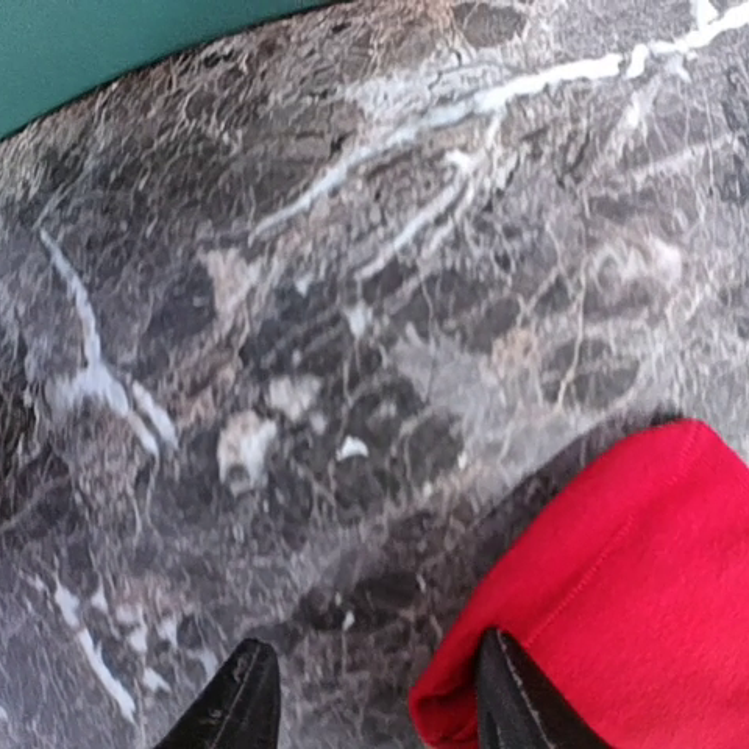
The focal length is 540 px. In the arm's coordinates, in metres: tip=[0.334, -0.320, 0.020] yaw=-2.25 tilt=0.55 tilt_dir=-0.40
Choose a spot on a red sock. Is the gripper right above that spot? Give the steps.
Red sock: at (659, 593)
Where the gripper would land: (383, 638)
Gap right in the image ≈ 0.055 m
Gap up in the image ≈ 0.008 m
Image right, in the arm's axes = (cos(yaw), sin(yaw)) = (cos(-2.25), sin(-2.25)) = (-0.628, -0.778)
Image up, in the arm's axes = (-sin(yaw), cos(yaw)) = (0.778, -0.628)
Move = gap right × image right + gap up × image up = 0.055 × (-0.628, -0.778) + 0.008 × (0.778, -0.628) = (-0.028, -0.048) m
Goal = tip + move = (0.334, -0.320) + (-0.028, -0.048) = (0.306, -0.368) m
Length of the move = √((-0.028)² + (-0.048)²) = 0.056 m
Lined up (within 0.02 m)? 0.056 ≥ 0.02, so no
